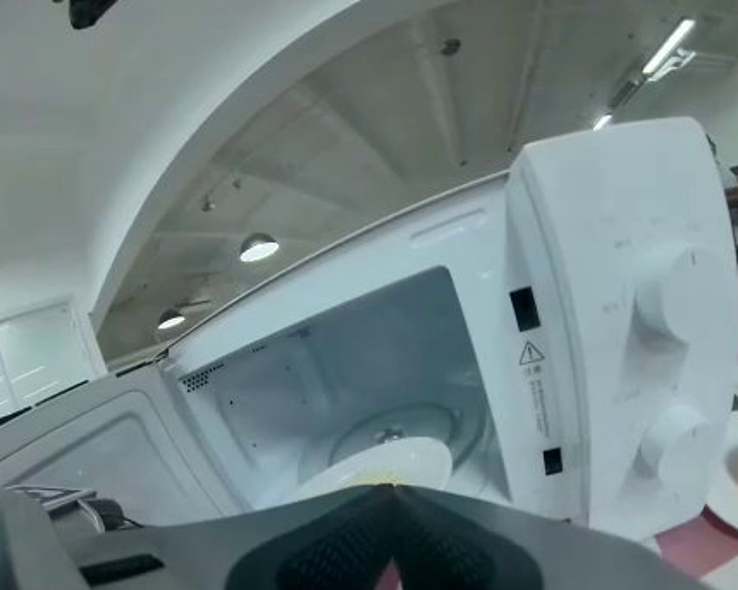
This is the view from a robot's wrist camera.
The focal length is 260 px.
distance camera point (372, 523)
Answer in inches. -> 2.8 inches
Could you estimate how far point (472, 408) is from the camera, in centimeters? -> 28.0 centimeters
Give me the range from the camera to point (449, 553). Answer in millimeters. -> 51 millimeters
